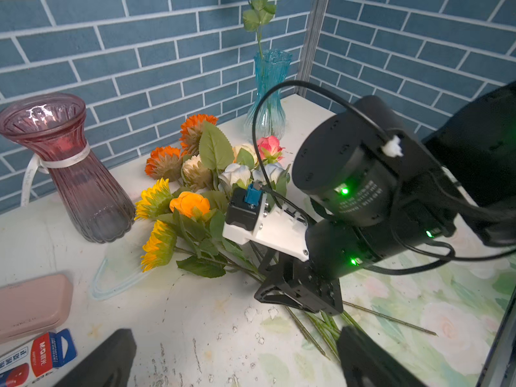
In the wrist view, the vertical jog that puts the tool tip in line with the printed carton at pixel (16, 362) is 200 millimeters down.
The TCP must translate sideways to align with the printed carton at pixel (16, 362), by 280 millimeters left.
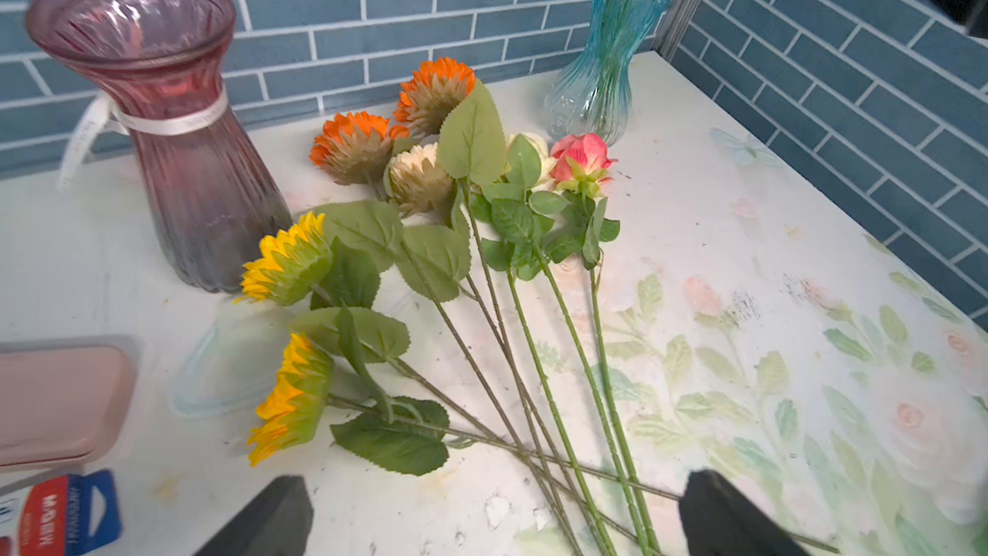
The TCP must translate sideways to align with the pink rose, by 102 millimeters right.
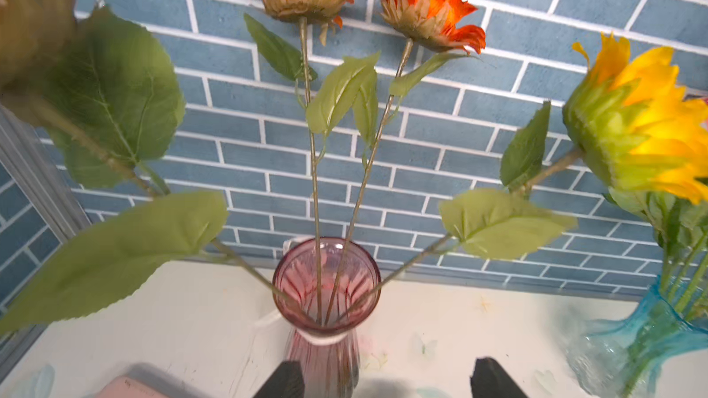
The TCP must translate sideways to align with the plum vase at pixel (323, 351), by 63 millimeters left.
